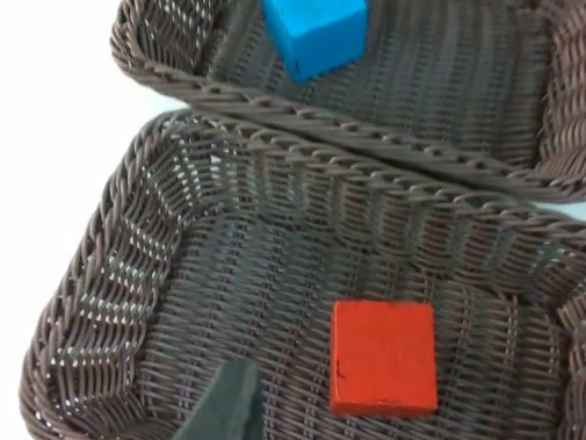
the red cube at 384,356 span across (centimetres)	5.0
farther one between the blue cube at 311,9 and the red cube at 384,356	blue cube
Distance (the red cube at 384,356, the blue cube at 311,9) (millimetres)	202
